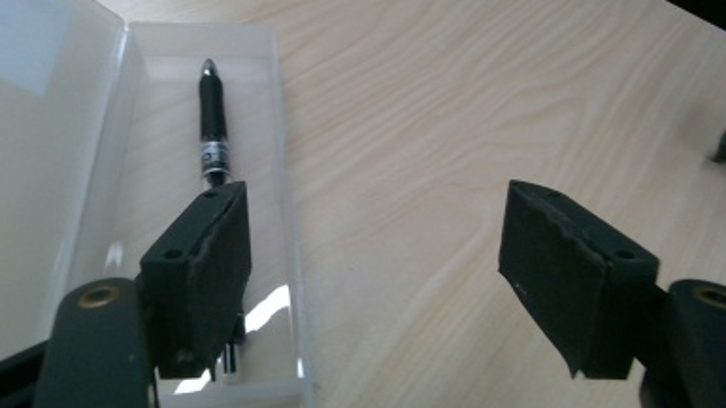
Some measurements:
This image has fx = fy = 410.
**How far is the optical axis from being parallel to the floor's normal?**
Roughly 34°

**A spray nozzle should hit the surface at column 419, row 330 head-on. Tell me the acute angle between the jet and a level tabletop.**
Roughly 90°

